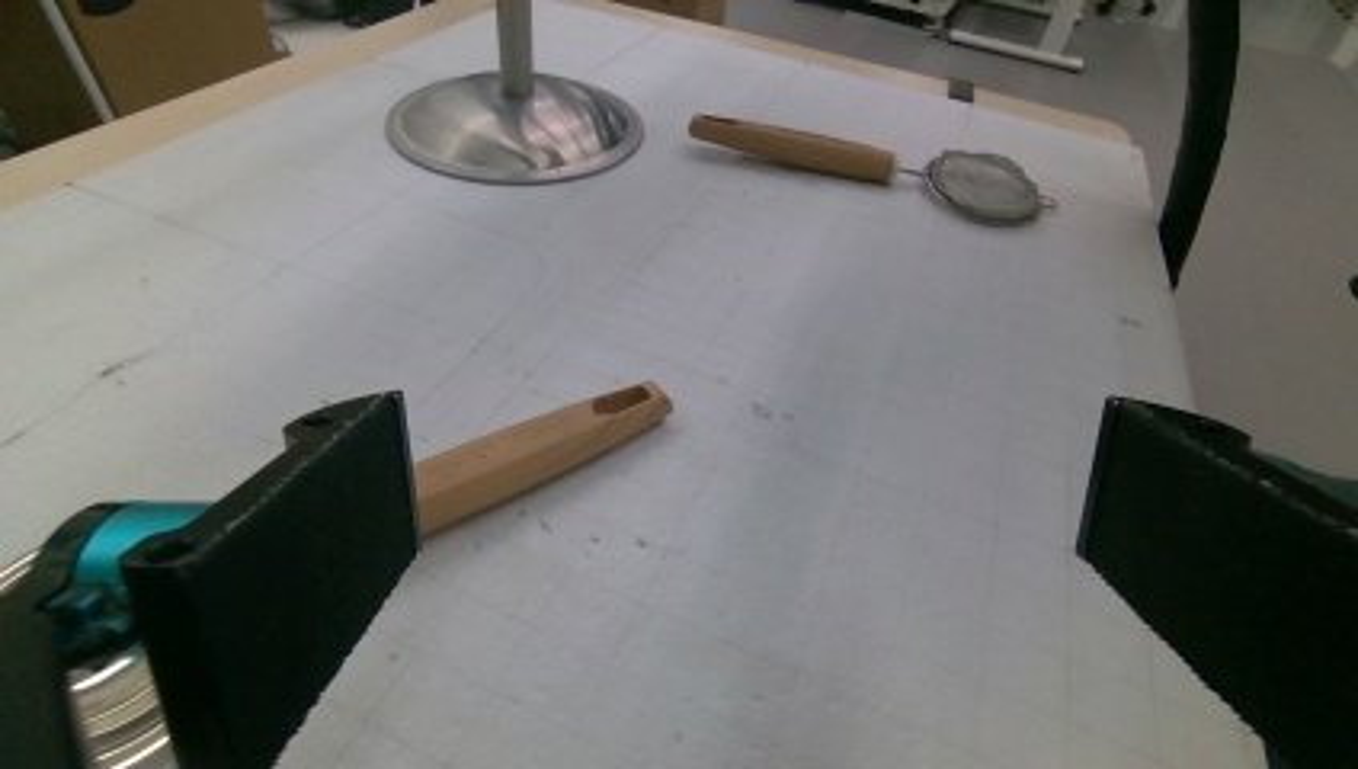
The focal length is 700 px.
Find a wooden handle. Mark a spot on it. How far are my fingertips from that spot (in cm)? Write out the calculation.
Where the fingertips would meet: pixel (738, 430), depth ~ 11.4 cm
Wooden handle: pixel (539, 453), depth ~ 21.8 cm
Forward = object depth - fingertip depth = 21.8 - 11.4 = 10.4 cm
Right of the fingertips ~ -5.4 cm
Down from the fingertips ~ 1.4 cm
Distance = sqrt(forward**2 + right**2 + down**2) = sqrt(10.4**2 + (-5.4)**2 + 1.4**2) = 11.8 cm
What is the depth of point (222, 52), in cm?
148.5
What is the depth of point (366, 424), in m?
0.080
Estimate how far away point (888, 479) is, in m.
0.246
